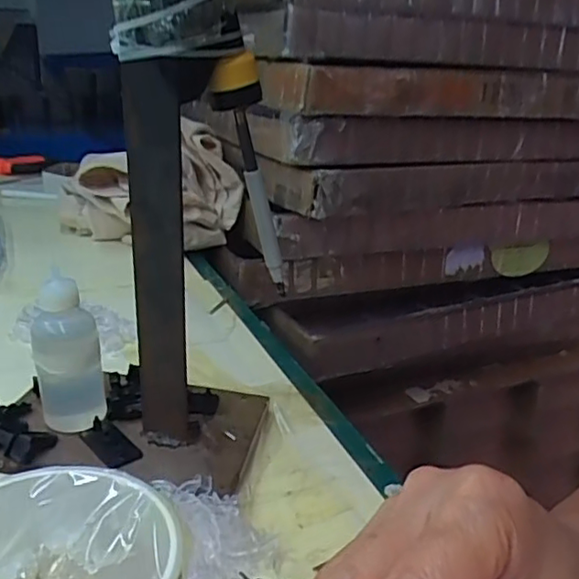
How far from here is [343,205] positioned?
63.2cm

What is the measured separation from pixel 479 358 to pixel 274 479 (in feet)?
1.73

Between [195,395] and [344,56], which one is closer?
[195,395]

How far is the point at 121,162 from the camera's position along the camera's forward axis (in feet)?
2.41

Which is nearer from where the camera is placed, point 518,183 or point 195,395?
point 195,395

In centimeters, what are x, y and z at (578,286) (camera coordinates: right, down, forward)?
(39.4, -0.4, 84.1)

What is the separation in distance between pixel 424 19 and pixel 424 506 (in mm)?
627

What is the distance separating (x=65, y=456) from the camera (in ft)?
1.09

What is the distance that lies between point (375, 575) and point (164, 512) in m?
0.08

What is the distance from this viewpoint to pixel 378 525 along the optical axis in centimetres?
17.9

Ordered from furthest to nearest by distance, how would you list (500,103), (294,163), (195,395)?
(500,103) → (294,163) → (195,395)

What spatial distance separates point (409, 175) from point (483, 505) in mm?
544

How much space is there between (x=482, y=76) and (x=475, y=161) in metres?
0.09

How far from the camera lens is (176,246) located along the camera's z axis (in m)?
0.31

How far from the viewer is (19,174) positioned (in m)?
1.00

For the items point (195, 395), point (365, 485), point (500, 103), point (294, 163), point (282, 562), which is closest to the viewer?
point (282, 562)

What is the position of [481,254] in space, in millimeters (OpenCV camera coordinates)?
(246, -45, 789)

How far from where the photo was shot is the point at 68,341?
1.091ft

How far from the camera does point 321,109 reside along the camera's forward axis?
24.27 inches

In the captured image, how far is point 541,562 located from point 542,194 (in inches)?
28.24

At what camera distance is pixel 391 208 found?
67.8 cm

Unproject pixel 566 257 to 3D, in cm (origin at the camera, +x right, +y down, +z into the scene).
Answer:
(38.4, -4.4, 85.3)

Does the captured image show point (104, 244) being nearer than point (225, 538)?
No
